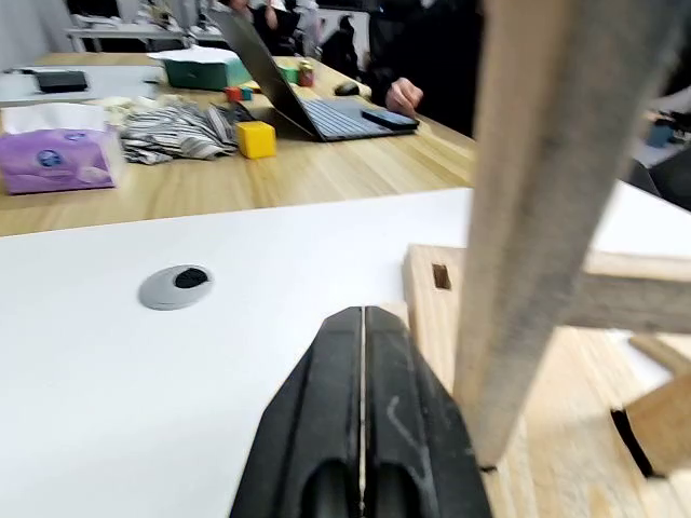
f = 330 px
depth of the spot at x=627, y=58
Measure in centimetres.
5 cm.

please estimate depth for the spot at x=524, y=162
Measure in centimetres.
6 cm.

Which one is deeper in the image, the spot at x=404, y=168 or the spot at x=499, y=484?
The spot at x=404, y=168.

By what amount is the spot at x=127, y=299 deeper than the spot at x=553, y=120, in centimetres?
21 cm.

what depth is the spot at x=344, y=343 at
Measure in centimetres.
7 cm.

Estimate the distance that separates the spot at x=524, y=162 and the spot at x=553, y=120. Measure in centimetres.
1 cm.

